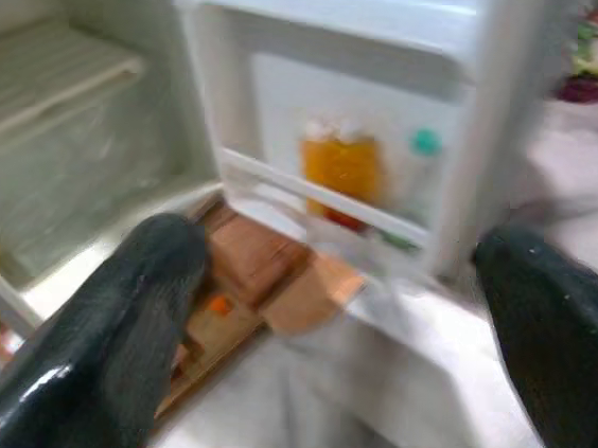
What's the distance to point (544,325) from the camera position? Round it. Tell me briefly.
Roughly 0.08 m from the viewpoint.

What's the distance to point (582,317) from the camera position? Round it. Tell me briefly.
About 0.07 m from the camera.

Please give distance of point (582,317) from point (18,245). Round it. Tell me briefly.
0.66 m

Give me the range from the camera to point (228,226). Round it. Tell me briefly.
Roughly 0.81 m.

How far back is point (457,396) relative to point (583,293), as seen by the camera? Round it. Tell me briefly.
0.79 m more distance.

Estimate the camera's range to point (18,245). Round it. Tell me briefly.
About 0.58 m.

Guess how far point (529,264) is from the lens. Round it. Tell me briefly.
Roughly 0.08 m.

